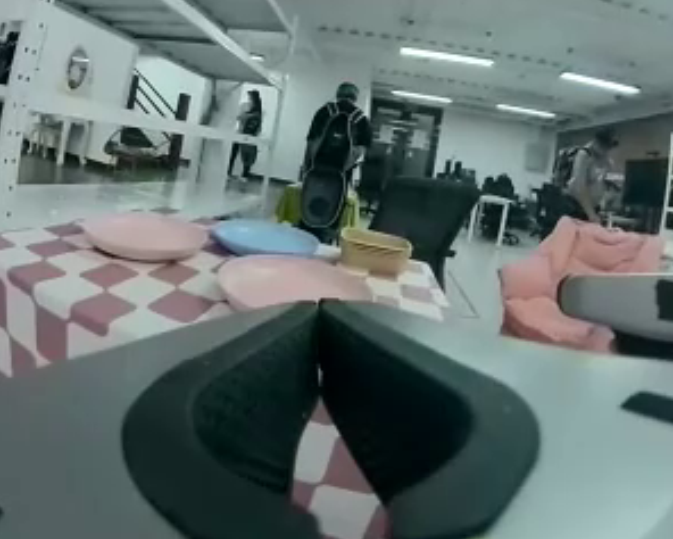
Looking at the spot at (578, 130) and the spot at (146, 187), the one further back is the spot at (578, 130).
From the camera's viewpoint, the closer of the spot at (310, 83) and the spot at (73, 83) is the spot at (73, 83).
Depth comparison of the spot at (453, 67) and the spot at (480, 235): the farther is the spot at (480, 235).
The direct distance between the spot at (73, 83) and the spot at (471, 89) works out to 5.78 m.
The picture puts the spot at (471, 89) at a depth of 4.71 m.
